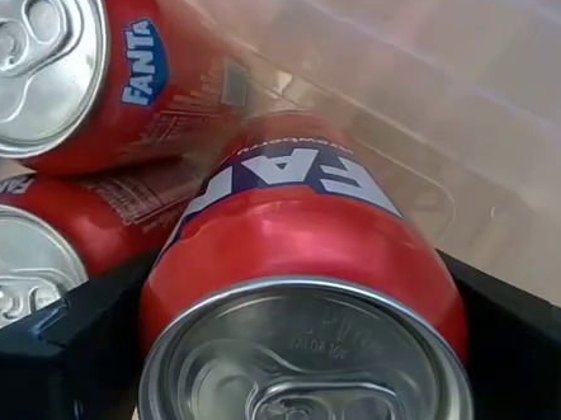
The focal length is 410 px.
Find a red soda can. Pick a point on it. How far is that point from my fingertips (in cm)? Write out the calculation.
Where the fingertips would meet: pixel (272, 267), depth ≈ 11.0 cm
Red soda can: pixel (300, 295), depth ≈ 6.1 cm
Ahead = object depth - fingertip depth = 6.1 - 11.0 = -4.9 cm
Right of the fingertips ≈ 0.0 cm
Down from the fingertips ≈ -0.4 cm
Straight-line distance = √(ahead² + right² + down²) = √((-4.9)² + 0.0² + (-0.4)²) = 4.9 cm
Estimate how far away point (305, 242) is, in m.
0.064
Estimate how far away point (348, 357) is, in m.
0.064
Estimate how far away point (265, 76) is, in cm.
21.0
